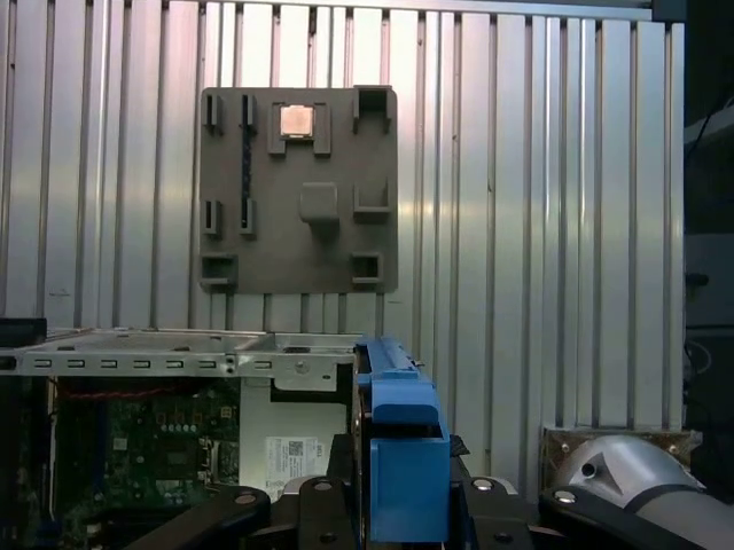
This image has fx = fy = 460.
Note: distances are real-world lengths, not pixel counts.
spatial distance the point at x=457, y=480 to the point at x=708, y=251:
1100 mm.
which nearer the point at x=708, y=251 vs the point at x=501, y=360:
The point at x=501, y=360.
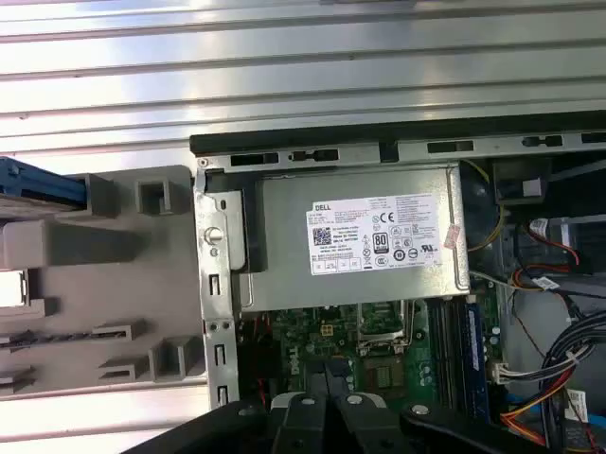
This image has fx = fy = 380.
spatial distance the point at x=453, y=424 to the point at x=440, y=242:
132 mm.
which nearer the point at x=393, y=99 vs the point at x=433, y=140:
The point at x=433, y=140.
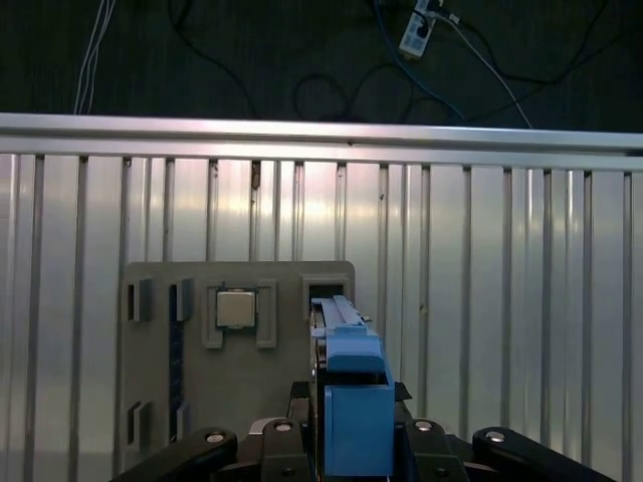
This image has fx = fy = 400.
spatial distance the point at x=545, y=412 to the point at x=232, y=153:
384 mm.
